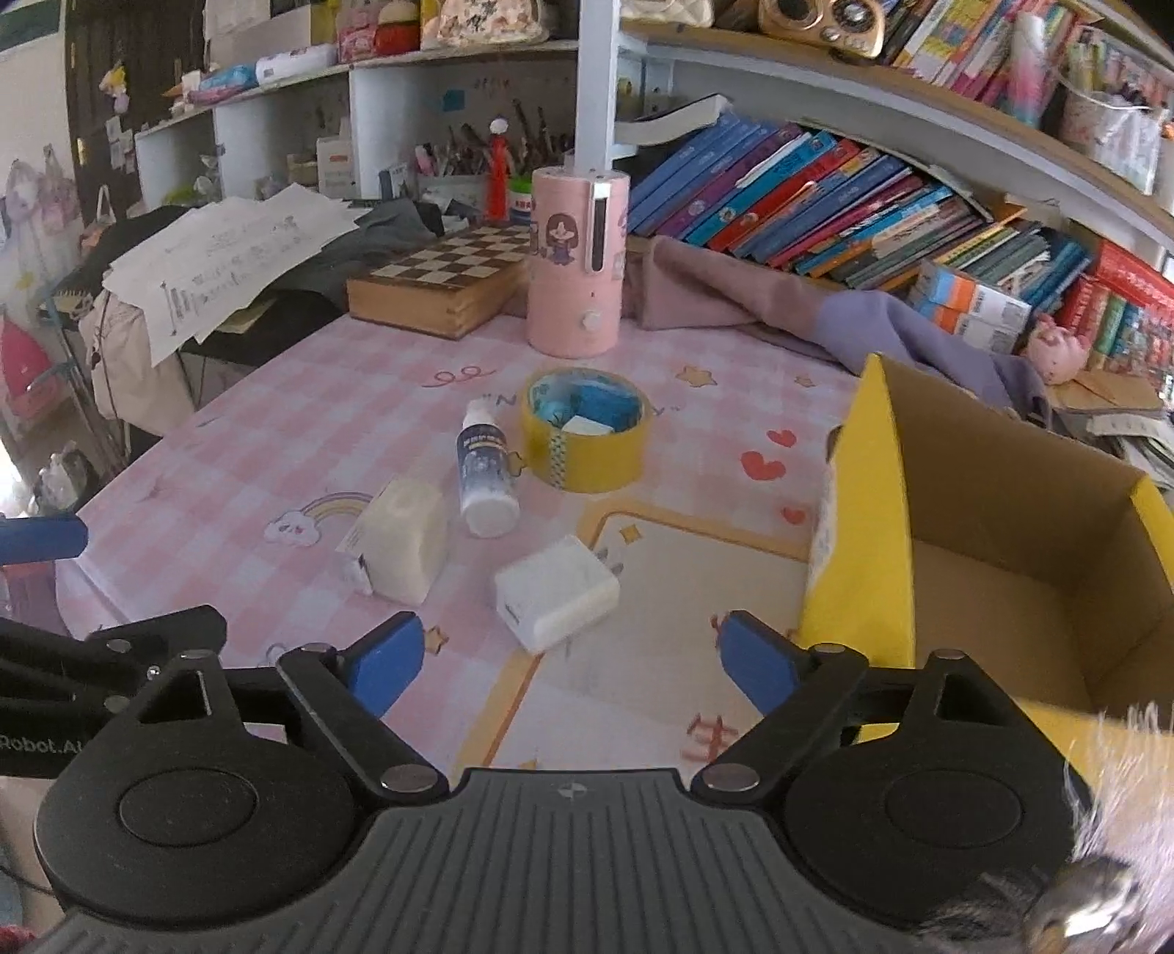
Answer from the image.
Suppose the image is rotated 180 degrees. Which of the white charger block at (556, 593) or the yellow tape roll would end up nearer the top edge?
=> the white charger block
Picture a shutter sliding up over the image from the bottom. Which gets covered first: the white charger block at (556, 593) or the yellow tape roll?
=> the white charger block
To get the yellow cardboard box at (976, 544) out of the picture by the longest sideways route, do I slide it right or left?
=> left
